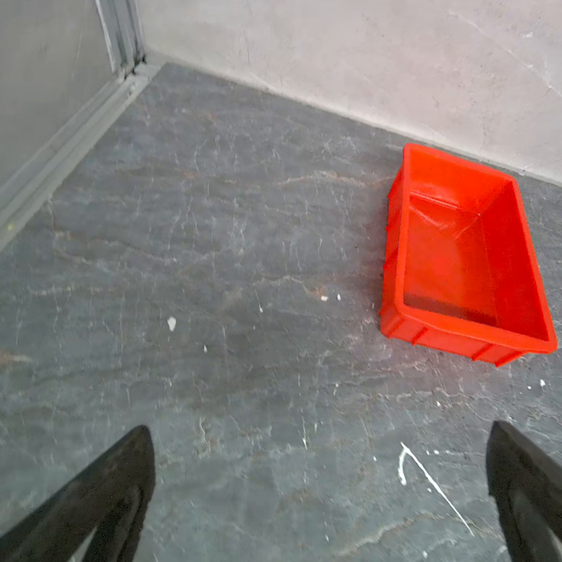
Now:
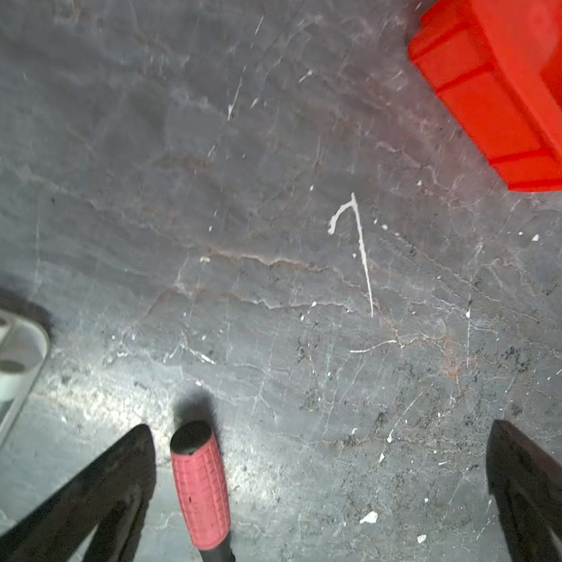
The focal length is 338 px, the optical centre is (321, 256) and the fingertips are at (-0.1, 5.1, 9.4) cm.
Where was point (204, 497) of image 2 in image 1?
out of view
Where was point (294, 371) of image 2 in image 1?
out of view
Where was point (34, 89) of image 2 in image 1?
[199, 509]
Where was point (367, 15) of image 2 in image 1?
[350, 331]
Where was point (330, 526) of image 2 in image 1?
out of view
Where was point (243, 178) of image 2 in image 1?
[331, 482]
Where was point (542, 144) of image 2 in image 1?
[489, 343]
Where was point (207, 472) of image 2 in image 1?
out of view
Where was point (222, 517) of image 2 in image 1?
out of view
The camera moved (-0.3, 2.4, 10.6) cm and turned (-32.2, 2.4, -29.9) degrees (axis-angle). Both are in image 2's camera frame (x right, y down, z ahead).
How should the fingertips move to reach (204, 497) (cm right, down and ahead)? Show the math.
Same point in image 1: out of view, so can't triangulate
Depth ≈ 15.7 cm
Right of the camera ≈ -5.4 cm
Down from the camera ≈ 10.5 cm
Offset = (right, down, depth) - fingertips = (-5.4, 10.5, 15.7) - (-0.1, 5.1, 9.4) = (-5.3, 5.4, 6.3) cm
Between the fingers? no
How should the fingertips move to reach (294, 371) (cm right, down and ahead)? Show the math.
Same point in image 1: out of view, so can't triangulate
Depth ≈ 19.0 cm
Right of the camera ≈ -1.6 cm
Down from the camera ≈ 6.1 cm
Offset = (right, down, depth) - fingertips = (-1.6, 6.1, 19.0) - (-0.1, 5.1, 9.4) = (-1.5, 1.0, 9.6) cm
Between the fingers? no
